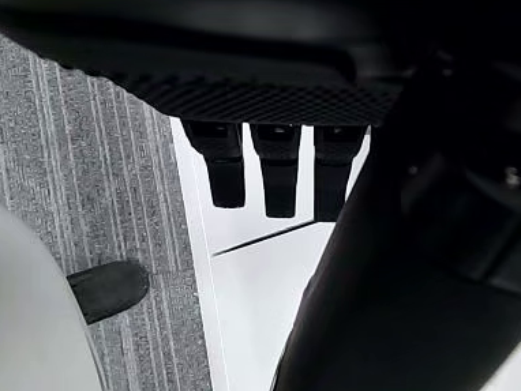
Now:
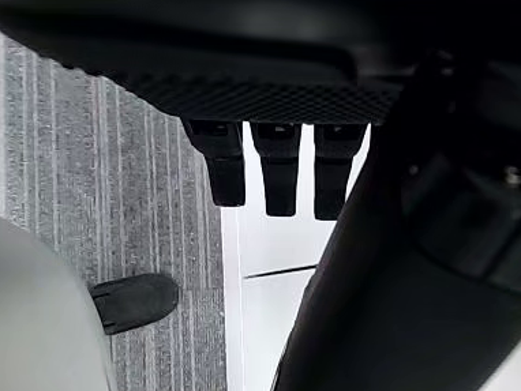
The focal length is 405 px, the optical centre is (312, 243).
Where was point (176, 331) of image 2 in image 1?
[151, 316]
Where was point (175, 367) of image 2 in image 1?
[154, 350]
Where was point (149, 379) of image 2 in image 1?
[129, 365]
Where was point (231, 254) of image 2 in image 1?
[197, 233]
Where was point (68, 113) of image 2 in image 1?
[10, 104]
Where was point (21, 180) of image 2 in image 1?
out of view
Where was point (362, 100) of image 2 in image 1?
on the gripper
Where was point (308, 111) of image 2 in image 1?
on the gripper
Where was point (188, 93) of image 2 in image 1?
on the gripper
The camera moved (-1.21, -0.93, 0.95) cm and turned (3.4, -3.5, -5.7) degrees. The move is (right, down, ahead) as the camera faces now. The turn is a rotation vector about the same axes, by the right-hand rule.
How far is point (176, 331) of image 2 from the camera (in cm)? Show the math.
Same point in image 1: (151, 316)
Lens distortion: small
Without the rotation = (151, 316) rotated by (-3.4, 3.5, 5.7) degrees = (170, 324)
Disparity in y = 324 − 331 = -7 px, too small to triangulate
Depth by eye ≈ 56.4 cm
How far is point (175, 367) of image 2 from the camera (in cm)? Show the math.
Same point in image 1: (154, 350)
Lens distortion: small
Without the rotation = (154, 350) rotated by (-3.4, 3.5, 5.7) degrees = (169, 358)
Disparity in y = 358 − 367 = -9 px, too small to triangulate
Depth by eye ≈ 55.8 cm
